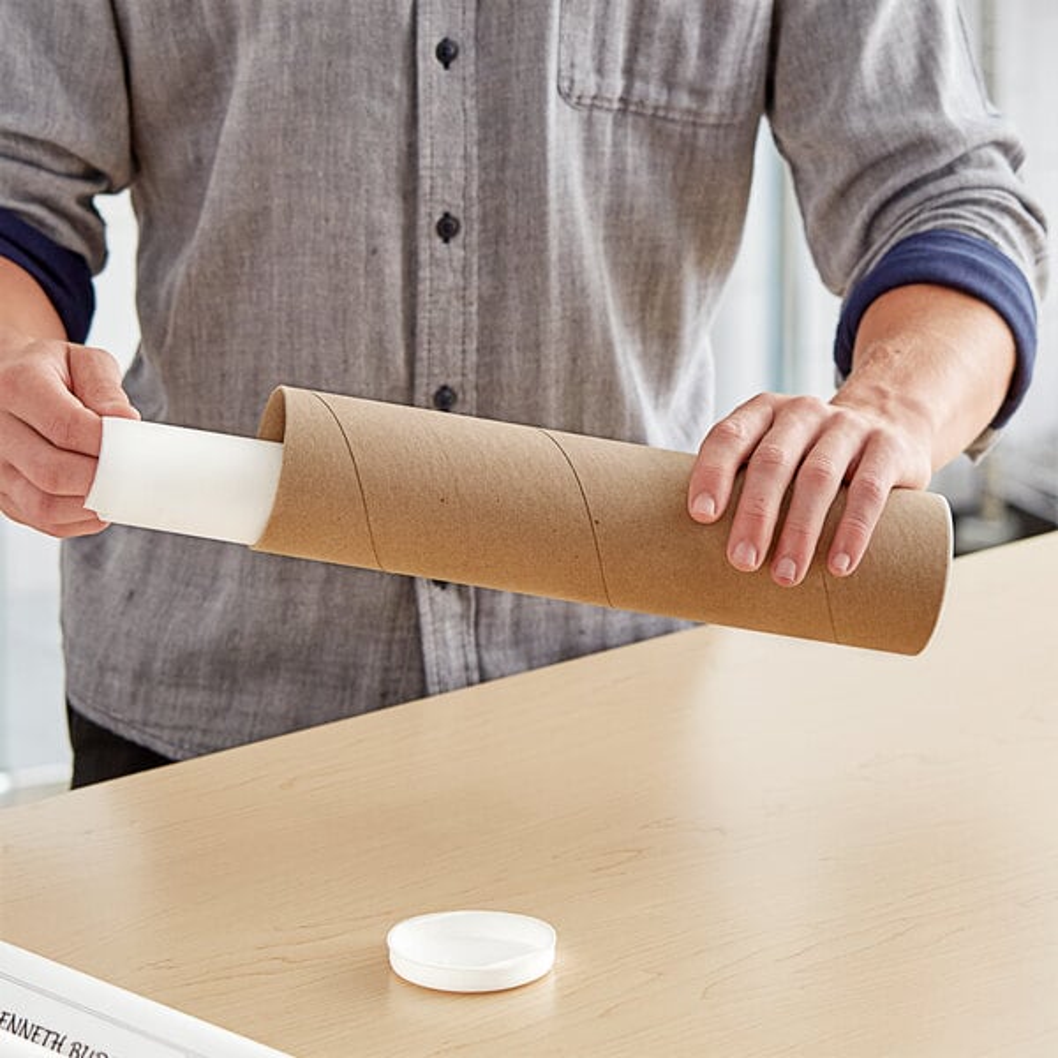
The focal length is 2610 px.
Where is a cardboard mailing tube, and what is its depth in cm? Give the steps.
Position in the image: (572, 521)
Edge pixels: (260, 431), (942, 600)
Span in the image = √((942 - 260)² + (600 - 431)²) = 703 px
True span ≈ 29.9 cm
Depth = focal length · true span / span in the image = 2610 · 29.9 / 703 = 111.0 cm
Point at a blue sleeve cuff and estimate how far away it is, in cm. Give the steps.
Position in the image: (958, 275)
Edge pixels: (868, 272), (1035, 318)
Span in the image = √((1035 - 868)² + (318 - 272)²) = 173 px
True span ≈ 8.9 cm
Depth = focal length · true span / span in the image = 2610 · 8.9 / 173 = 134.3 cm
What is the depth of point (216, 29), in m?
1.368
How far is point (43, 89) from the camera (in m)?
1.374
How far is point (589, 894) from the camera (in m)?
1.080
